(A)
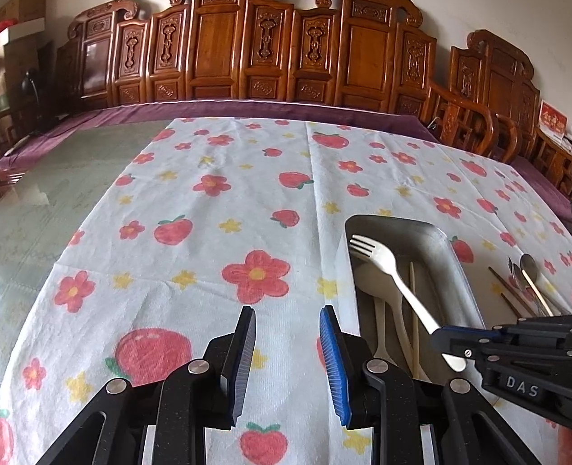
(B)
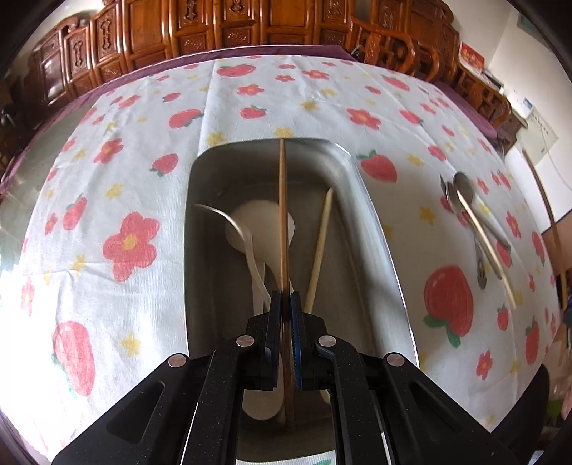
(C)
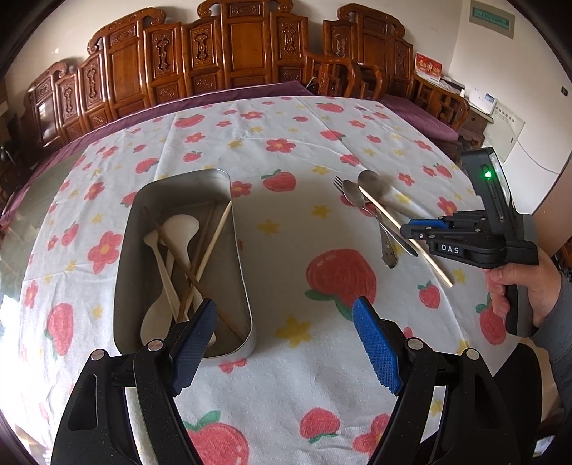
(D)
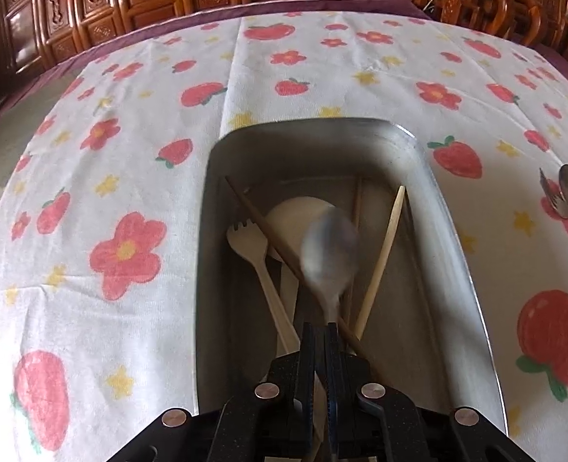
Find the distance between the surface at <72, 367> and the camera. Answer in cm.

Approx. 15.5 cm

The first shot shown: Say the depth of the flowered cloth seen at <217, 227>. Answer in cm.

Approx. 33.4 cm

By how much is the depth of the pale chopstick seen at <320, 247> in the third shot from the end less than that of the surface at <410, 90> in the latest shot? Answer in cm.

10.9 cm

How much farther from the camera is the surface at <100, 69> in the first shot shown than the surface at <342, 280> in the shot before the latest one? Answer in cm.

83.8 cm

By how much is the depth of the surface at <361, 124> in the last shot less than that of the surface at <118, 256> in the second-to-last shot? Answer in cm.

5.6 cm

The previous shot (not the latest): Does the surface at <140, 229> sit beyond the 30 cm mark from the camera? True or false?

False

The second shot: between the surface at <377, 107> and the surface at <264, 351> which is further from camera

The surface at <377, 107>

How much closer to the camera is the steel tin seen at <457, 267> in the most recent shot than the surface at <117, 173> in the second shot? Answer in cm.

8.3 cm

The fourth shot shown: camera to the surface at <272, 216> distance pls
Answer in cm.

Approx. 17.7 cm

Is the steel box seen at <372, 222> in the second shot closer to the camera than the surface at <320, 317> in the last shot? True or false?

True

